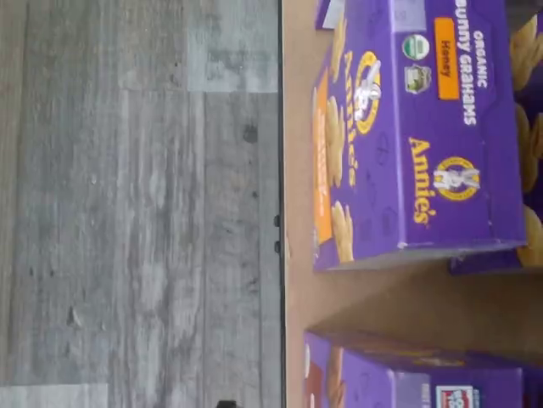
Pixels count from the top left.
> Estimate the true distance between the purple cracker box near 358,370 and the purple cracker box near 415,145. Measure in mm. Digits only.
93
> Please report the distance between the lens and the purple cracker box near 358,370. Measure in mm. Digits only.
210
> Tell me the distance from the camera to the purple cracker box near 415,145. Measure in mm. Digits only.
184
